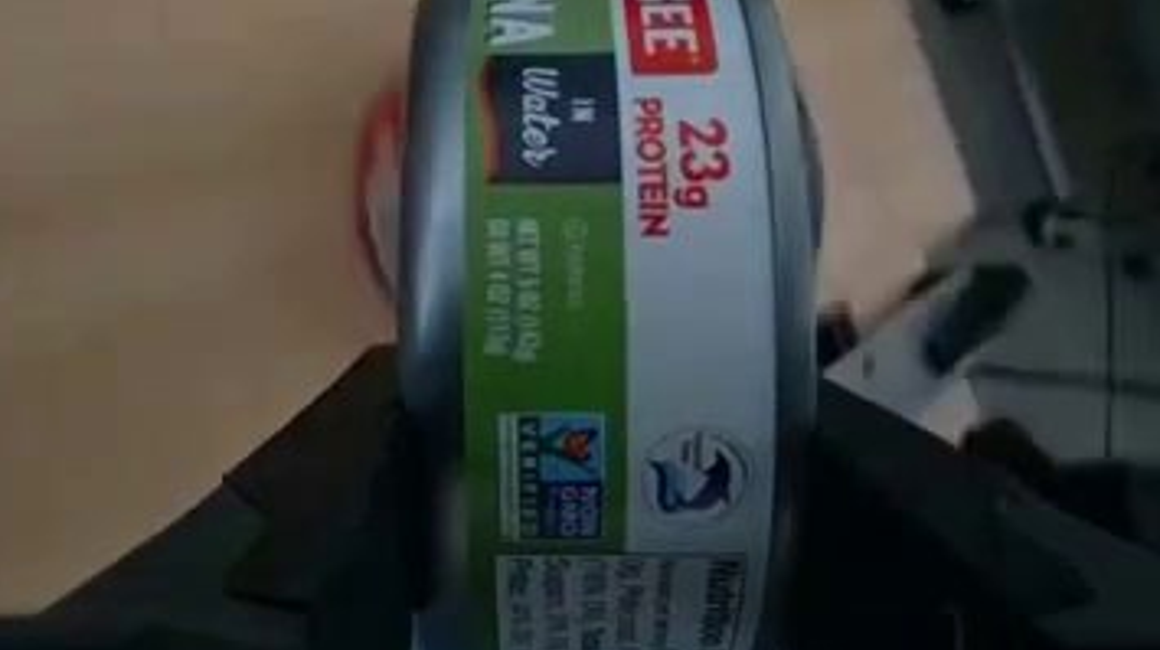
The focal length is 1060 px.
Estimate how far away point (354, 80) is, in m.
0.24
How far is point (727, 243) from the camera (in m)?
0.09
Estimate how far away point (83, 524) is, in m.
0.19
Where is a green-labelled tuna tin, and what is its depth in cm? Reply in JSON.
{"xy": [602, 262], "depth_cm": 8.7}
